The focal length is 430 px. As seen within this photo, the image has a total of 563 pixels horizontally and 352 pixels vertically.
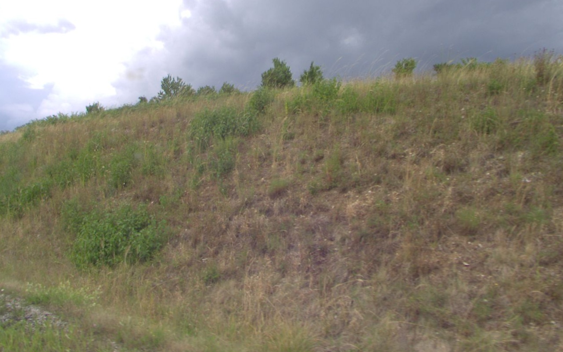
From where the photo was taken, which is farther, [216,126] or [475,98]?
[216,126]

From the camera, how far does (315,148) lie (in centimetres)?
799

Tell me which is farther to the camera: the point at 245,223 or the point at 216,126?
the point at 216,126

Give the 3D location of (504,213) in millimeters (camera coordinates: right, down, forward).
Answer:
(2714, 429, 5590)

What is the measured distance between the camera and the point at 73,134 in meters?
13.2

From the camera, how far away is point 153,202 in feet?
27.8

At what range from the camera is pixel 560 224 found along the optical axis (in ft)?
17.1

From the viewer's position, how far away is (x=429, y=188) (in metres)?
6.20

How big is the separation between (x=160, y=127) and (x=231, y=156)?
12.7 feet

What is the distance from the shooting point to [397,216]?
6103 mm

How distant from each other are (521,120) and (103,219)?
291 inches

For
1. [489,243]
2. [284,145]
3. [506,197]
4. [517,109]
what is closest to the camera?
[489,243]

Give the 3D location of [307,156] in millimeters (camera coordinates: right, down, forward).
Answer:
(454, -337, 7960)

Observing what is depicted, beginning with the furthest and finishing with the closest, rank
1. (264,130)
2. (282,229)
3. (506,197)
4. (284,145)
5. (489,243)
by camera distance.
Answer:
1. (264,130)
2. (284,145)
3. (282,229)
4. (506,197)
5. (489,243)

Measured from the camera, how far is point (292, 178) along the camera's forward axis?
24.4 ft

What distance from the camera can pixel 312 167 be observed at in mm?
7576

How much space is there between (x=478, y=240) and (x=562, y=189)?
127 cm

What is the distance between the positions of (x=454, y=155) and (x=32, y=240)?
8.03 metres

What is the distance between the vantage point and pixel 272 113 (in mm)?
9542

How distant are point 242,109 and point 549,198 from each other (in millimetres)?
6626

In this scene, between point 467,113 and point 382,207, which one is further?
point 467,113

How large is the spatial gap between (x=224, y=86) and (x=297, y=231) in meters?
46.7

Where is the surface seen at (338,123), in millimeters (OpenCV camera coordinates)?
(1070, -963, 8343)
